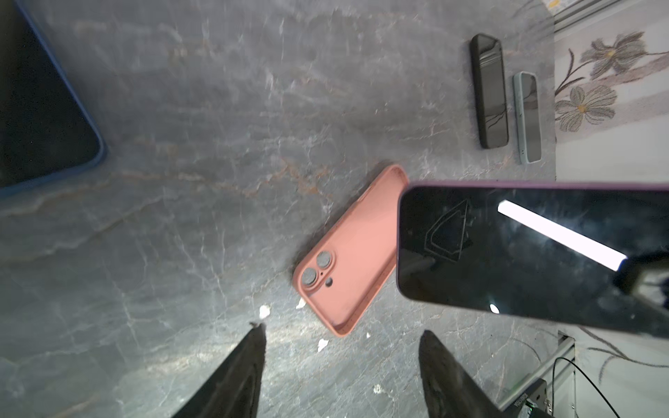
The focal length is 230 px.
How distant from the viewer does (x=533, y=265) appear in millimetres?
120

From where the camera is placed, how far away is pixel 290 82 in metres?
0.183

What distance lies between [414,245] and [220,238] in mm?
124

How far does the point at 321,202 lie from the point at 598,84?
74.7cm

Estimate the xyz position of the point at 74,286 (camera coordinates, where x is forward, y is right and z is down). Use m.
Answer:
(0.119, -0.137, 0.038)

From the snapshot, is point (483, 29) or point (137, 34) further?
point (483, 29)

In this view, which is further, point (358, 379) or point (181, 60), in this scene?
point (358, 379)

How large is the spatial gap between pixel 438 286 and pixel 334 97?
163 mm

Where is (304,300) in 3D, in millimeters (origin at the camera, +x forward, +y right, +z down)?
(184, -30, 69)

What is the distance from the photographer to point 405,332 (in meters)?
0.250

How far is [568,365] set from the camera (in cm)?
52.7

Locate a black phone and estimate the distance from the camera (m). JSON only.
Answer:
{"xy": [488, 91], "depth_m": 0.337}

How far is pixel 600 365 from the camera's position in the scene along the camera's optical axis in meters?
0.530

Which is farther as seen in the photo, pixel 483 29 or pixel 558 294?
pixel 483 29

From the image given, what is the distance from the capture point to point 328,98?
20.2cm

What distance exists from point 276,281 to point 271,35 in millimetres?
174

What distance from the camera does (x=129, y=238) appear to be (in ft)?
0.427

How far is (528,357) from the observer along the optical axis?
16.60 inches
